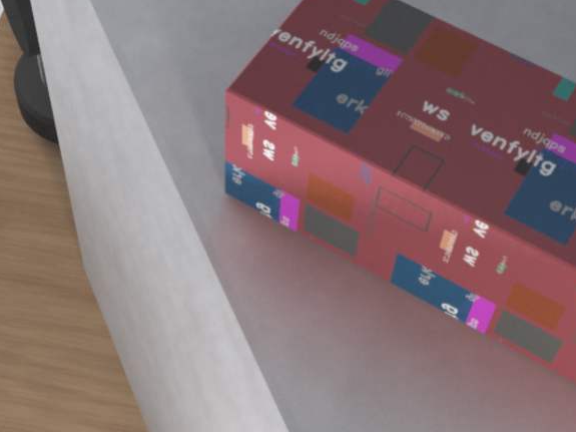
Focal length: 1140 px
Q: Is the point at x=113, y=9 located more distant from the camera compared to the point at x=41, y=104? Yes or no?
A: No.
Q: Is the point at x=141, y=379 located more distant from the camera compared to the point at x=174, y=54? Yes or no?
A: Yes.
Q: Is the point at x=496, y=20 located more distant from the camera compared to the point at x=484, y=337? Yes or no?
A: Yes.
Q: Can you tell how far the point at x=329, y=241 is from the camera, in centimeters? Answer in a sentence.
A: In this image, the depth of the point at x=329, y=241 is roughly 42.7 centimetres.
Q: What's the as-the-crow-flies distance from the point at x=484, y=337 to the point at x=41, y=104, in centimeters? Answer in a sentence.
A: The distance from the point at x=484, y=337 to the point at x=41, y=104 is 71.2 centimetres.
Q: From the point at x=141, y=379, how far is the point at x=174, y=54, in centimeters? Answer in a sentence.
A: Measured point to point, the point at x=141, y=379 and the point at x=174, y=54 are 39.7 centimetres apart.
